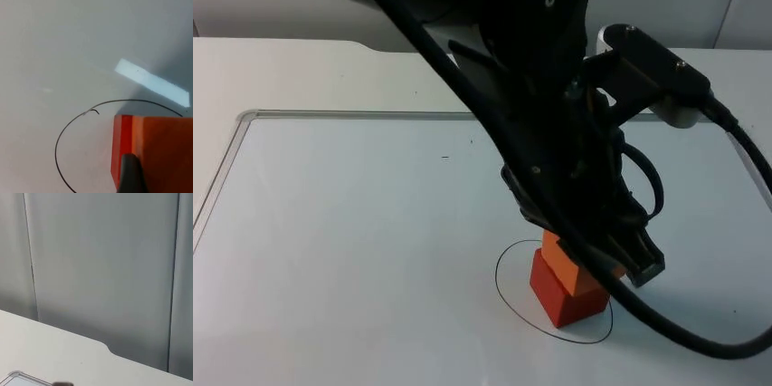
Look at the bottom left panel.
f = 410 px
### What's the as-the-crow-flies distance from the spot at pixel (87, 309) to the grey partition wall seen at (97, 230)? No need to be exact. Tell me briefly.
Looks like 8 inches.

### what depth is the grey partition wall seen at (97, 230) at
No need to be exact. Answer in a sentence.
I'd estimate 35 inches.

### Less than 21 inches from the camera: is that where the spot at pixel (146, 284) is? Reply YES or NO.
NO

